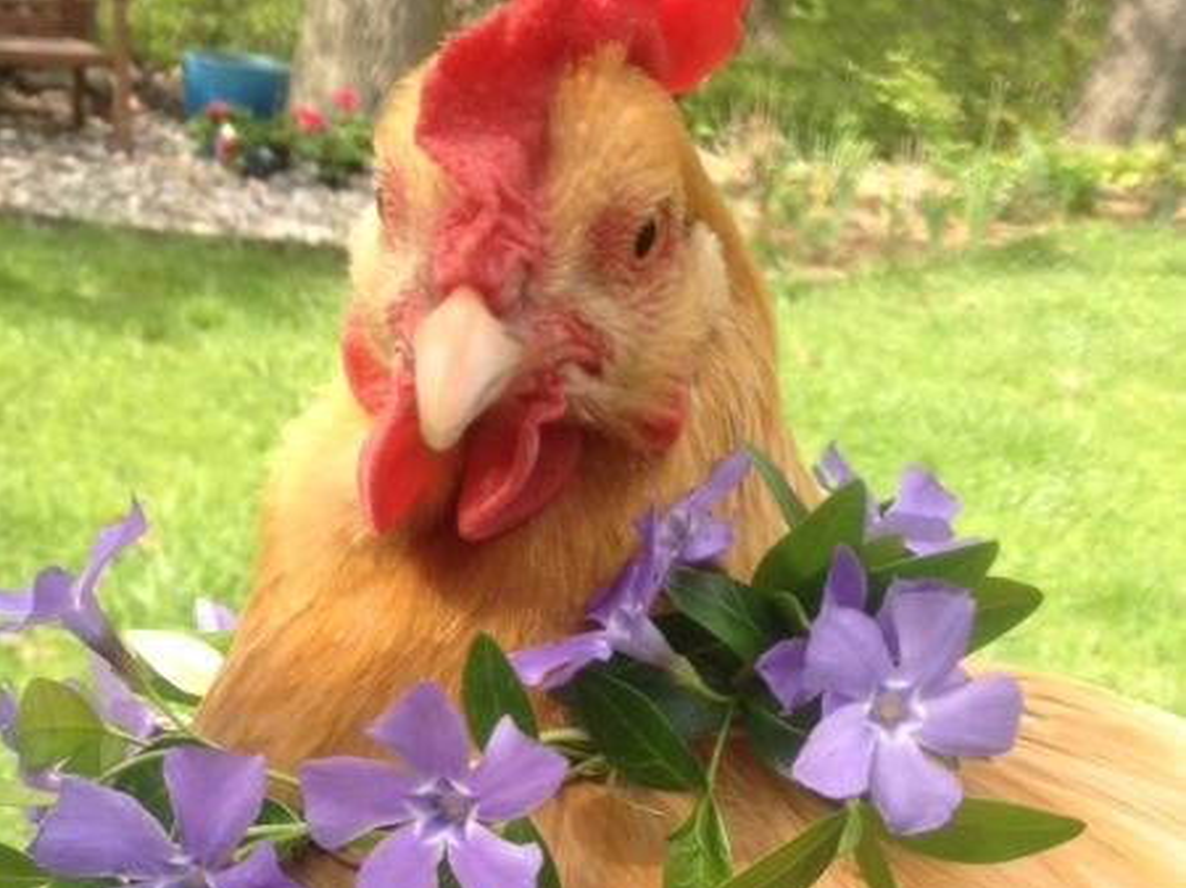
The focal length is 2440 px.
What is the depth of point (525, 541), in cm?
44.9
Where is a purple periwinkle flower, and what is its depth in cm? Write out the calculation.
Pixel: (894, 702)
Edges: (844, 573), (942, 823)
Size in pixels = √((942 - 844)² + (823 - 573)²) = 269 px
True size ≈ 4.7 cm
Depth = focal length · true size / size in pixels = 2440 · 4.7 / 269 = 42.6 cm
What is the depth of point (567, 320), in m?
0.437
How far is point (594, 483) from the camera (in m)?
0.451
